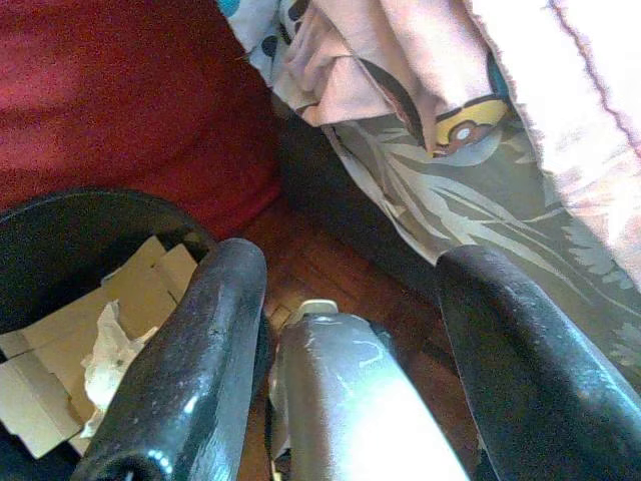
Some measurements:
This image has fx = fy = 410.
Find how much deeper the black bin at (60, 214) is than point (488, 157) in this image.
about 11.0 cm
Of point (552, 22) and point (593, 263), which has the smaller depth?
point (552, 22)
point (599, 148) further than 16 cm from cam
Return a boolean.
true
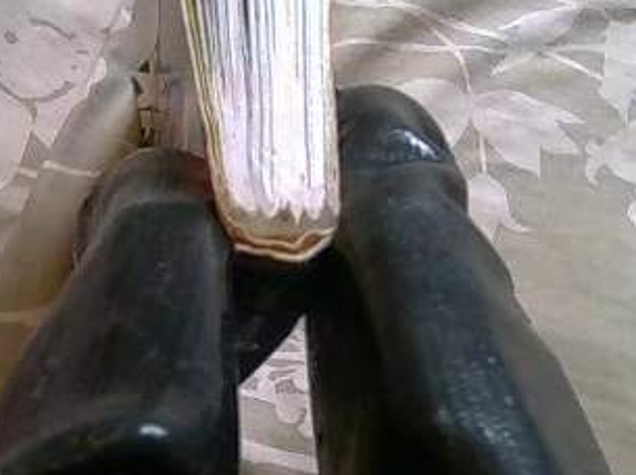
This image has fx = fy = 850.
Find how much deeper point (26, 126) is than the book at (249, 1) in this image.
about 22.4 cm
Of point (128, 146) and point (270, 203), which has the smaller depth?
point (270, 203)
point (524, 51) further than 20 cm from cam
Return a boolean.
true
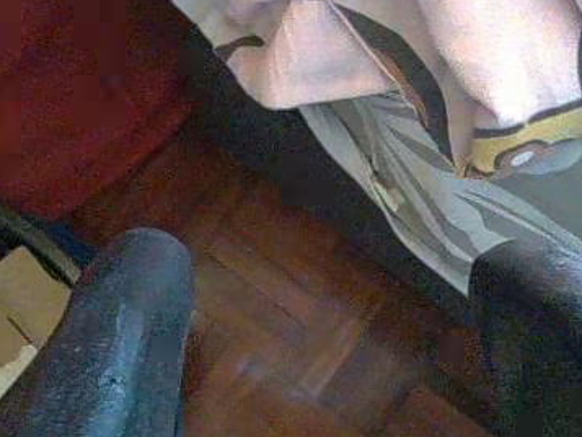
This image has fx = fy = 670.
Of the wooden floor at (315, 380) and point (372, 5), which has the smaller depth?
point (372, 5)
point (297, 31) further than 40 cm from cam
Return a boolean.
false
